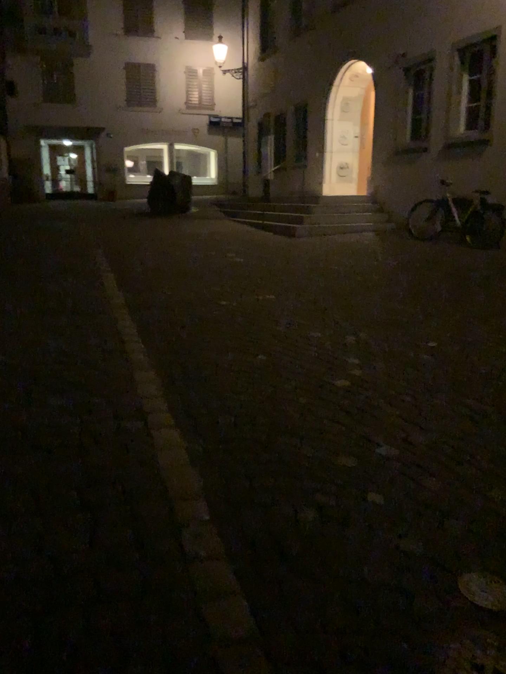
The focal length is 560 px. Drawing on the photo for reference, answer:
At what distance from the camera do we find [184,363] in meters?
3.86

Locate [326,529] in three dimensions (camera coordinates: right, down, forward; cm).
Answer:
(28, 76, 213)

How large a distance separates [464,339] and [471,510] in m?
2.37

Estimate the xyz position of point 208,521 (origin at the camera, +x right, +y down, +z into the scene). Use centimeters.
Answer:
(-17, 74, 217)

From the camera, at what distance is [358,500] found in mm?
2318

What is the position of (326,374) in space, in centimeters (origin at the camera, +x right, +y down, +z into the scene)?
(49, 29, 366)

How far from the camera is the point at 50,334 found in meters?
4.31

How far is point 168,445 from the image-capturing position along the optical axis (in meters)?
2.71

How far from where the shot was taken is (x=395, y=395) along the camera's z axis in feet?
11.0

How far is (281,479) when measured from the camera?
8.09 ft

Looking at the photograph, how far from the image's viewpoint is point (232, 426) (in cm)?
295

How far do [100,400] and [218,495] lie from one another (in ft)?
3.72

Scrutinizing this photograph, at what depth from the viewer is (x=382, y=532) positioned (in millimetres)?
2121

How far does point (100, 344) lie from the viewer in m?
4.13

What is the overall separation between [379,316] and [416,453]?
7.96 feet
